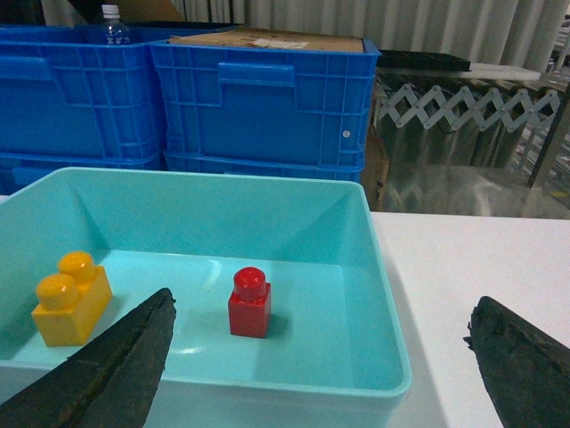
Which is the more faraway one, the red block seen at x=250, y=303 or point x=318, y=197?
point x=318, y=197

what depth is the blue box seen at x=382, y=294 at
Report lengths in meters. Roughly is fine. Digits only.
0.22

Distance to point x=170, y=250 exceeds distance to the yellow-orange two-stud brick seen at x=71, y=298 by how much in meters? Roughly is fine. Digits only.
0.13

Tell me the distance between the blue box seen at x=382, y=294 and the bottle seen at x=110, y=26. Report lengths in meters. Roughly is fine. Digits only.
0.81

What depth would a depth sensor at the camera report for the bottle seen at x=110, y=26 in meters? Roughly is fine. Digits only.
0.74

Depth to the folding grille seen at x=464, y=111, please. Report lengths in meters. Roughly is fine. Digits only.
1.26

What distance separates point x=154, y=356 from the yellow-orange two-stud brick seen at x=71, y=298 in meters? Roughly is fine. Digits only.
0.23

